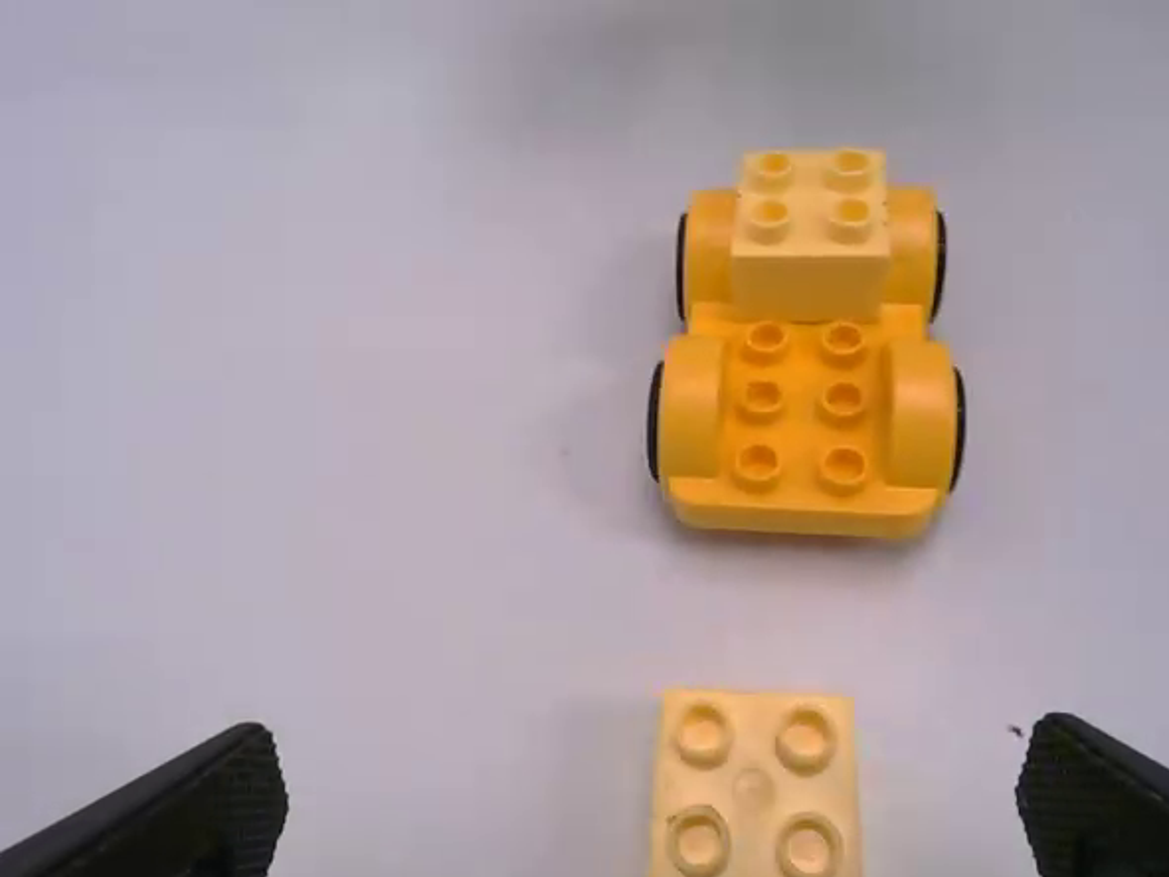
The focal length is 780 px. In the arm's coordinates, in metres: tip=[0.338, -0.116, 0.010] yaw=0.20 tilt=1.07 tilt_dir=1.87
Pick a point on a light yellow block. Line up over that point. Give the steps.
Light yellow block: pixel (754, 812)
Spot straight below the gripper: (685, 810)
Gap right in the image: about 0.010 m
Gap up in the image: about 0.000 m
Image right, in the arm's axes = (cos(yaw), sin(yaw)) = (cos(0.20), sin(0.20)) = (0.980, 0.199)
Image up, in the arm's axes = (-sin(yaw), cos(yaw)) = (-0.199, 0.980)
Move = gap right * image right + gap up * image up = 0.010 * (0.980, 0.199) + 0.000 * (-0.199, 0.980) = (0.010, 0.002) m
Target = tip + move = (0.338, -0.116) + (0.010, 0.002) = (0.348, -0.114) m
Distance to move = sqrt(0.010^2 + 0.002^2) = 0.010 m
Lined up to begin with (within 0.02 m)? 0.010 < 0.02, so yes
